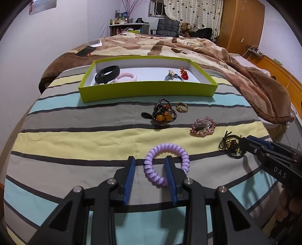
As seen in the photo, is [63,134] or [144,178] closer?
[144,178]

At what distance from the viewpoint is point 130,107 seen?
18.1 cm

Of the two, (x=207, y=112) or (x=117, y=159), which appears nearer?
(x=117, y=159)

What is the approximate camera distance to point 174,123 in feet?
0.552

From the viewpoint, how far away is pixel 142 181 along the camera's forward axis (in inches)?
4.39

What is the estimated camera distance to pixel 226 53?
842 millimetres

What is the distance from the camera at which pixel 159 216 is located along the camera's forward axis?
0.089 m

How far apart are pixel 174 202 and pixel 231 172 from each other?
109 millimetres

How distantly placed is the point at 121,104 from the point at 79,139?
0.287ft

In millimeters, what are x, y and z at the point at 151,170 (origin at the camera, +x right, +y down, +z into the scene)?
(2, 43, 115)

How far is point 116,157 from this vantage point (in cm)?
12.6

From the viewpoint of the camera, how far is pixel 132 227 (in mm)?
80

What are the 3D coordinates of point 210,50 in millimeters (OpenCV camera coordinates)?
(618, -798, 840)

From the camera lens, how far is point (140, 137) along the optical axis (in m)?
0.146

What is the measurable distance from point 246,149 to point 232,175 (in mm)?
44

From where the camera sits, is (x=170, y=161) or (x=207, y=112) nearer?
(x=170, y=161)

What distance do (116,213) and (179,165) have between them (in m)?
0.087
